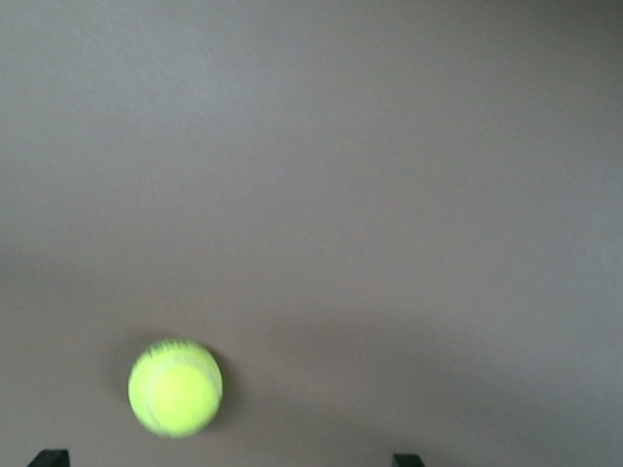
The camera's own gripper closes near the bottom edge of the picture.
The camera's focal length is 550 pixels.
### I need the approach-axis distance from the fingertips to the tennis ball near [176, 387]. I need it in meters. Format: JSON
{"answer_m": 0.222}

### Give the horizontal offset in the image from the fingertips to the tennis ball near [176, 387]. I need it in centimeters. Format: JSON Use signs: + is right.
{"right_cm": -5.5}

